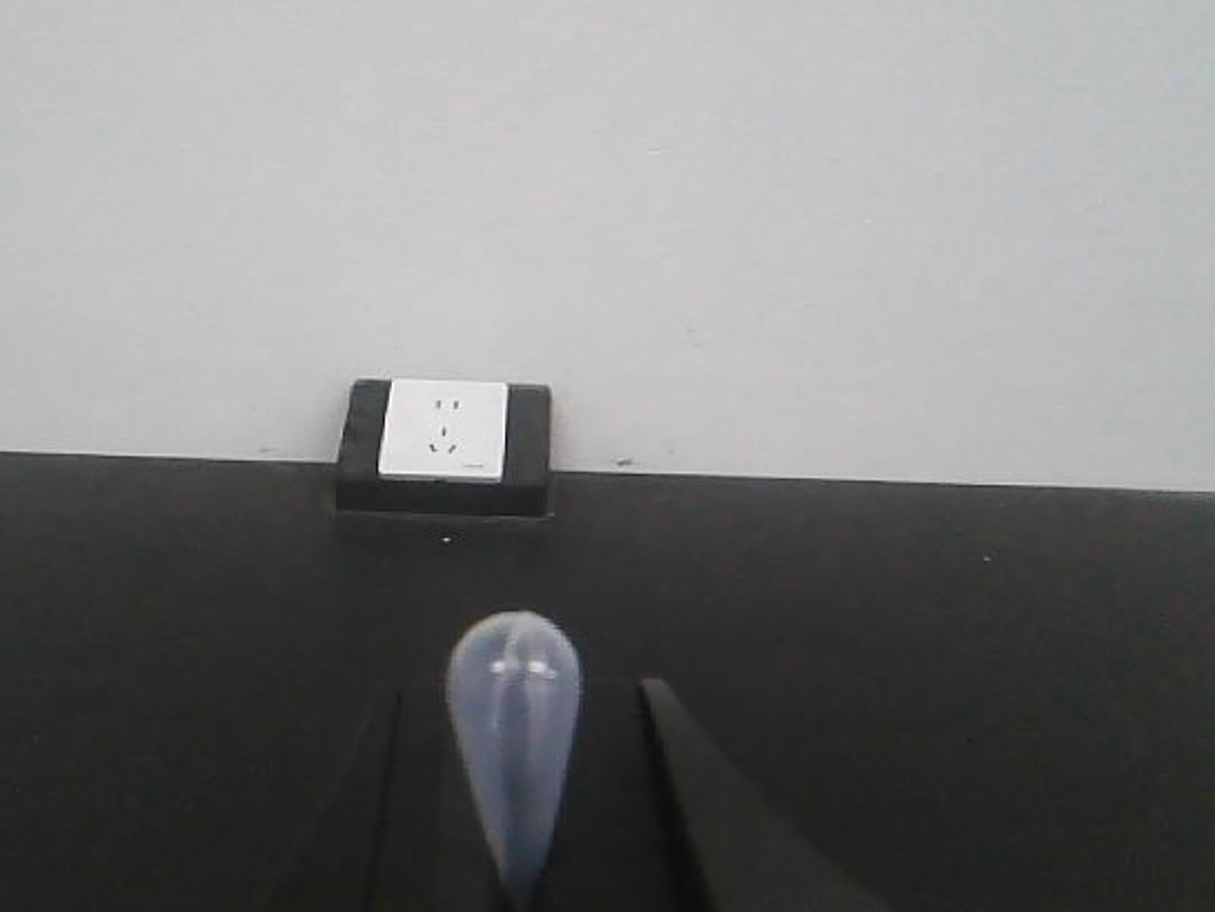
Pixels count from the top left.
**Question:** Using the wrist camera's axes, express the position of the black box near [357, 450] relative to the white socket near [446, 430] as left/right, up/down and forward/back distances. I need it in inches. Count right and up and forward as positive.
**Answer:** (-2.4, -0.6, -0.2)

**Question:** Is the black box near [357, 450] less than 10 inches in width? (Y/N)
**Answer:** Y

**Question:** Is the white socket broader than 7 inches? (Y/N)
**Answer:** N

